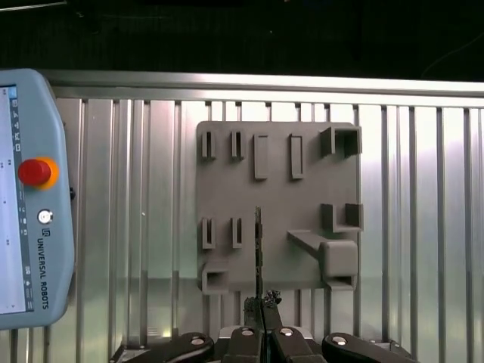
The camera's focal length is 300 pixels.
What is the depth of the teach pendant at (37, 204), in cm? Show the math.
Physical span ~ 28.8 cm
Edge pixels: (37, 72), (37, 326)
Span in pixels = 326 - 72 = 254 px
Depth = focal length * physical span / span in pixels = 300 * 28.8 / 254 = 34.0 cm
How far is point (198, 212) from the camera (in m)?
0.38
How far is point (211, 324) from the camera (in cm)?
38.2
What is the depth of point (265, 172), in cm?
37.5
